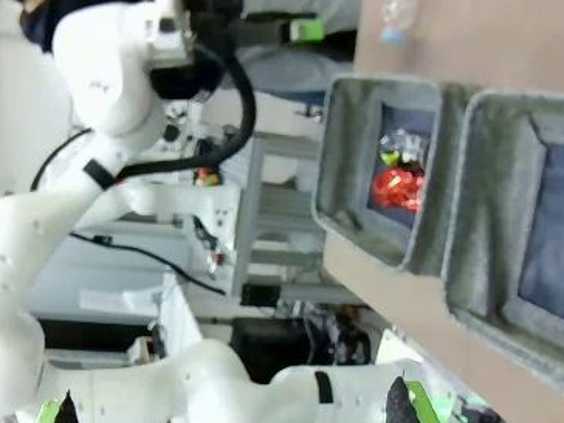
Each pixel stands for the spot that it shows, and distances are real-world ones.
Question: Please estimate how far the point at (x=366, y=344) lies from the point at (x=536, y=264).
Answer: 2.18 m.

Question: depth from camera for the point at (x=292, y=146)
Answer: 2.21 m.

Question: How far away from the viewer does the point at (x=536, y=264) sit?
Answer: 0.52 m.

